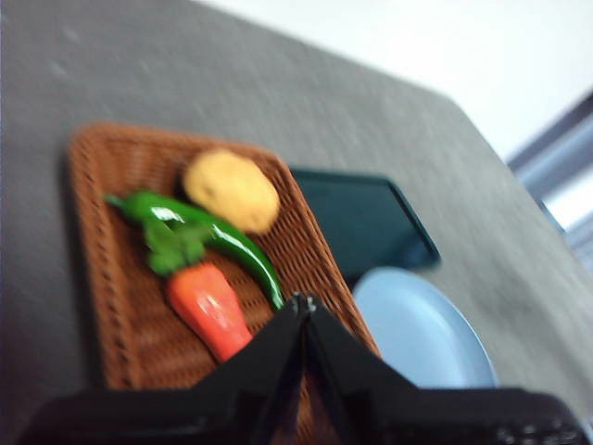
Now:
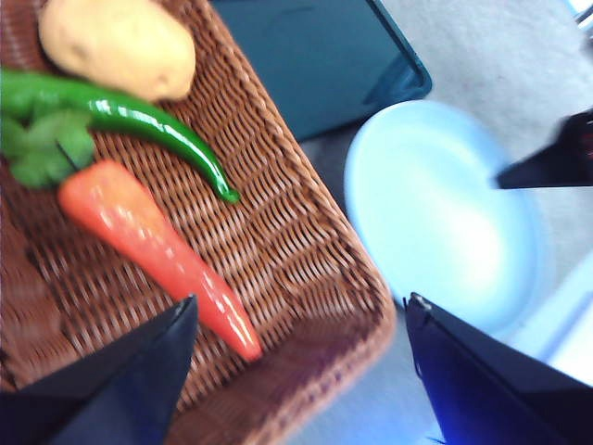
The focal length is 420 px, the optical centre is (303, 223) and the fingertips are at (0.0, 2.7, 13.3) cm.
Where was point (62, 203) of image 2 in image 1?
[173, 287]
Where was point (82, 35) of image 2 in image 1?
[214, 182]
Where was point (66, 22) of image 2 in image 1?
[206, 173]
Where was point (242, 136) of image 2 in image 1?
[301, 268]
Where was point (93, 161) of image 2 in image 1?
[201, 262]
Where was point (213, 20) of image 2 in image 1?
[294, 187]
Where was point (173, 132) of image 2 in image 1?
[253, 255]
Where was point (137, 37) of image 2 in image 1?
[247, 189]
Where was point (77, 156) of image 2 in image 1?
[191, 257]
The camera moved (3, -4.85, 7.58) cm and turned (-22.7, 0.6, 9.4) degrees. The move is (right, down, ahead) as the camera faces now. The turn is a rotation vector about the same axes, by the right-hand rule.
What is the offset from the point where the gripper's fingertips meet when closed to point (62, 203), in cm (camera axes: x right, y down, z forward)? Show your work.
Match in image 1: (173, 287)
Lens distortion: small
Without the rotation = (173, 287) rotated by (22.7, -0.6, -9.4) degrees = (165, 140)
Disparity in x = 165 - 62 = 103 px
Pixels from centre = 165 - 303 = -138 px
Depth = (focal length · move right - pixels from centre · move ahead) / disparity = (420 · 3 - (-138) · 7.58) / 103 = (1260 - (-1046.04)) / 103 = 2306.04 / 103 = 22.4 cm
Right of the camera = (x - centre x) · depth / focal length = (62 - 303) · 22.4 / 420 = -12.9 cm
Down from the camera = (y - centre y) · depth / focal length = (203 - 223) · 22.4 / 420 = -1.1 cm
Offset = (right, down, depth) - fingertips = (-12.9, -1.1, 22.4) - (0.0, 2.7, 13.3) = (-12.9, -3.8, 9.1) cm
Between the fingers? no
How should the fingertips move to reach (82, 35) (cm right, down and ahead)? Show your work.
Match in image 1: (214, 182)
Lens distortion: small
Without the rotation = (214, 182) rotated by (22.7, -0.6, -9.4) degrees = (177, 16)
Disparity in x = 177 - 82 = 95 px
Pixels from centre = 177 - 303 = -126 px
Depth = (focal length · move right - pixels from centre · move ahead) / disparity = (420 · 3 - (-126) · 7.58) / 95 = (1260 - (-955.08)) / 95 = 2215.08 / 95 = 23.3 cm
Right of the camera = (x - centre x) · depth / focal length = (82 - 303) · 23.3 / 420 = -12.3 cm
Down from the camera = (y - centre y) · depth / focal length = (35 - 223) · 23.3 / 420 = -10.4 cm
Offset = (right, down, depth) - fingertips = (-12.3, -10.4, 23.3) - (0.0, 2.7, 13.3) = (-12.3, -13.1, 10.0) cm
Between the fingers? no
